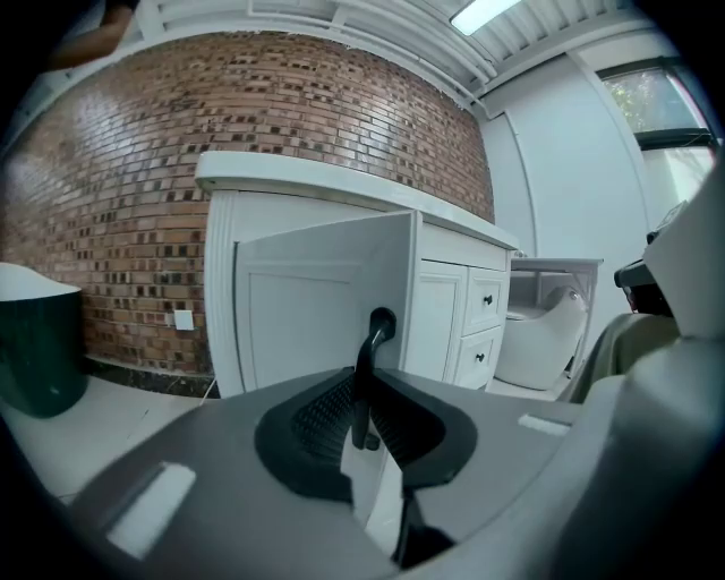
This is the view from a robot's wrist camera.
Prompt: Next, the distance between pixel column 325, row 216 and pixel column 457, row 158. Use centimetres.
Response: 151 centimetres

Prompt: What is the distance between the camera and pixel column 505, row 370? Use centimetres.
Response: 79 centimetres

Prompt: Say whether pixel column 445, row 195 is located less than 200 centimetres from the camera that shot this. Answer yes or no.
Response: yes

